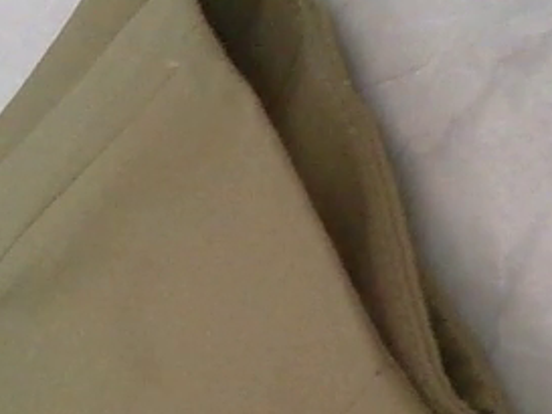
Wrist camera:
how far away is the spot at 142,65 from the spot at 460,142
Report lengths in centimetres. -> 7.3
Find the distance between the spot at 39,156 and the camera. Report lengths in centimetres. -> 22.0
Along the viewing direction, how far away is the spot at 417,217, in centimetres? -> 16.8
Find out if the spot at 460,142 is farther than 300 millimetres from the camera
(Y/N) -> N
